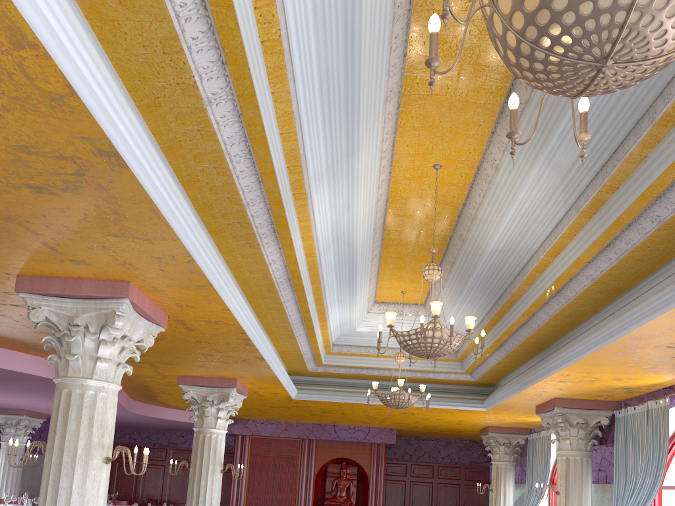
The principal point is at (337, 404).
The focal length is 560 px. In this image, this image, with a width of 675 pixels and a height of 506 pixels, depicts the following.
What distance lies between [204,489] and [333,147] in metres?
6.56

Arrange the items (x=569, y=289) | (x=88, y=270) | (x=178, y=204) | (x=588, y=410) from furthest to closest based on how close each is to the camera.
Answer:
(x=588, y=410), (x=569, y=289), (x=88, y=270), (x=178, y=204)

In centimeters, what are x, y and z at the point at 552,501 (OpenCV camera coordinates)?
(527, 236, 1383)

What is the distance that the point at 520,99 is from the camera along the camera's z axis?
4665 mm

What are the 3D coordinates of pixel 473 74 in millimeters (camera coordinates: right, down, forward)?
(1110, -2697, 4603)

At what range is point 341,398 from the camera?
1170cm

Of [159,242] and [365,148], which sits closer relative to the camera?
[159,242]

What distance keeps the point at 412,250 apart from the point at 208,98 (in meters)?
5.05

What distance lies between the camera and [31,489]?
17.1 meters

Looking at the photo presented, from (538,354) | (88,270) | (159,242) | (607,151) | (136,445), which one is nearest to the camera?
(159,242)

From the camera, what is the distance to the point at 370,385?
40.0 feet

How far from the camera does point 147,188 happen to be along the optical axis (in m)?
3.40

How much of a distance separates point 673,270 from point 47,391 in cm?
1036

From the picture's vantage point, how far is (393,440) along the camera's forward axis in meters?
16.3

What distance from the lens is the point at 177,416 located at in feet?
49.7

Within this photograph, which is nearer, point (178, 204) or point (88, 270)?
point (178, 204)

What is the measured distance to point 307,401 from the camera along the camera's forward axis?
12.0m

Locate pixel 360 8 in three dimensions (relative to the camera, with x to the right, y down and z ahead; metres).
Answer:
(0.14, -2.43, 3.46)

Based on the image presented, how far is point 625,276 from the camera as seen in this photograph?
5.64 meters

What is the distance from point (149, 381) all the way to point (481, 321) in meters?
6.19

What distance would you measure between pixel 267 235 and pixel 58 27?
312 centimetres

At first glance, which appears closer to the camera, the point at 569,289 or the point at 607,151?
the point at 607,151

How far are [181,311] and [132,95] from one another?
272 centimetres
